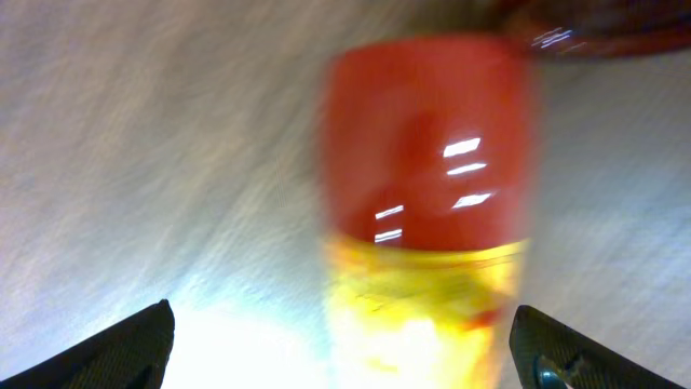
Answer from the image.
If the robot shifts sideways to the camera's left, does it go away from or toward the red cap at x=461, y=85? away from
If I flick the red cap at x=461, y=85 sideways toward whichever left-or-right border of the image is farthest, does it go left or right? left
